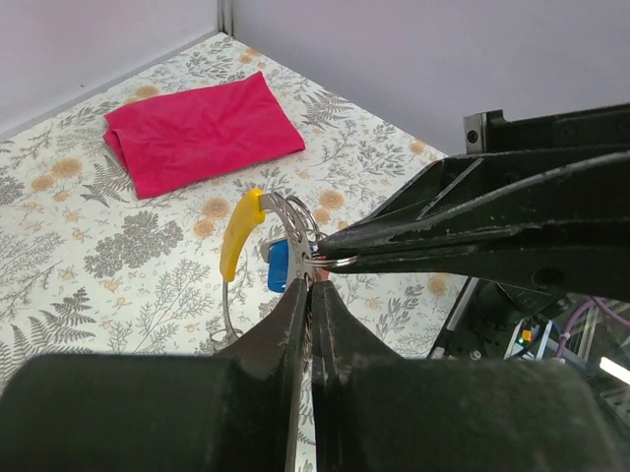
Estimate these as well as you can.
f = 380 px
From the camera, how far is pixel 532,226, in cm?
12.7 cm.
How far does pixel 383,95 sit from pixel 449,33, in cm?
17.5 cm.
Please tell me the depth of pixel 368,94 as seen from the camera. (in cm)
79.7 cm.
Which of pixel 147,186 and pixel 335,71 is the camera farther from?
Pixel 335,71.
